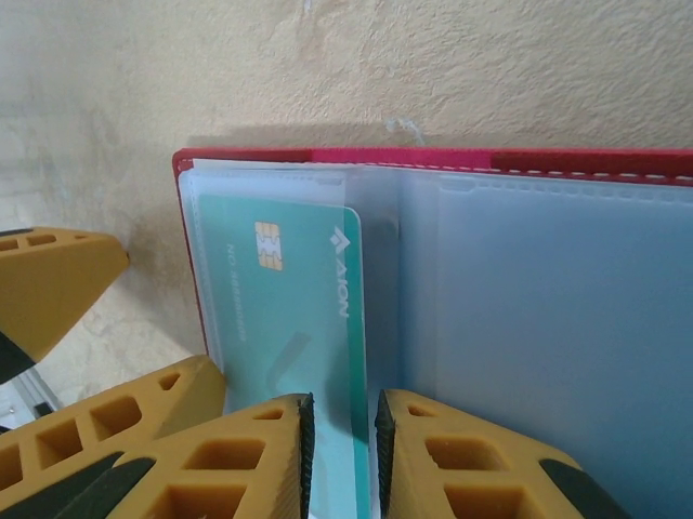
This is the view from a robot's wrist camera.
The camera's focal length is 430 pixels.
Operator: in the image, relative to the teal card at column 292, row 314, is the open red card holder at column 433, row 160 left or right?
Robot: right
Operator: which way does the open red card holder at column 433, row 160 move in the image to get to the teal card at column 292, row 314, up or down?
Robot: down
